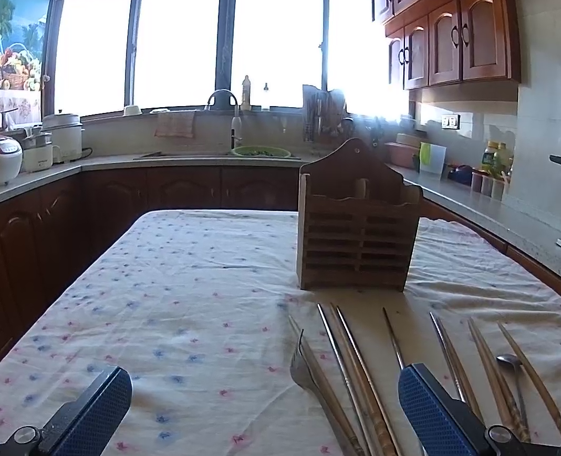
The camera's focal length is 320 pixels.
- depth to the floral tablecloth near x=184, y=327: 29.2cm
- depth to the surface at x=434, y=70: 132.3cm
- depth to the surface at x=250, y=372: 24.0cm
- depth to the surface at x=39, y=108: 174.2cm
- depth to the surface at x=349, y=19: 191.2cm
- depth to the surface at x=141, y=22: 180.3cm
